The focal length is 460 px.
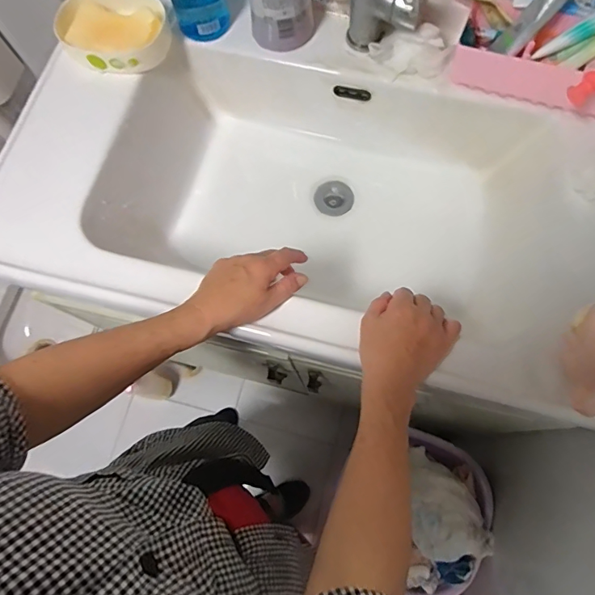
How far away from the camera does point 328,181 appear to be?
2.352 feet

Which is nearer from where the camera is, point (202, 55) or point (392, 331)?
point (392, 331)

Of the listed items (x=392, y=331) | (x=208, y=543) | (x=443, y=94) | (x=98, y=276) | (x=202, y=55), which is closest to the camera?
(x=208, y=543)

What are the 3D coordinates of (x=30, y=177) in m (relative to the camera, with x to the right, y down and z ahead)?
(-0.324, -0.146, 0.582)

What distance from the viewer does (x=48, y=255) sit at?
543mm

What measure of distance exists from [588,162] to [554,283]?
141 mm

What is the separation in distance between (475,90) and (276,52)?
0.890 ft

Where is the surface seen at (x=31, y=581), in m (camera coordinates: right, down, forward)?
(-0.127, 0.137, 0.223)

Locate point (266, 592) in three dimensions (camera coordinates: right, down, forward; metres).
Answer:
(-0.027, 0.260, 0.395)

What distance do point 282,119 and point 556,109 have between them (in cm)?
38.2

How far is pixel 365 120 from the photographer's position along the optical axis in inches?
26.37

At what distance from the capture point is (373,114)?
2.159ft

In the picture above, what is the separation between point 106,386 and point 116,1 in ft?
1.677

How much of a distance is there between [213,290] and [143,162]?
272mm

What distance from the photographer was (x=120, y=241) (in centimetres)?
62.0

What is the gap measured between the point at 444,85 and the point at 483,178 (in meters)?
0.159

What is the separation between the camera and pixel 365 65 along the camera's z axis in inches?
24.00

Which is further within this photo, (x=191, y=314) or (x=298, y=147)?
(x=298, y=147)

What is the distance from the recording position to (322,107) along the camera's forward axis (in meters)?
0.674

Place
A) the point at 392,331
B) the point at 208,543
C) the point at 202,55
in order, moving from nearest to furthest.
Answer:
the point at 208,543
the point at 392,331
the point at 202,55

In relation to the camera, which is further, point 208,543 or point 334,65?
point 334,65

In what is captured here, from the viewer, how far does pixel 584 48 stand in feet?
1.645

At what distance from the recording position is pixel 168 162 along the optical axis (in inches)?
26.64
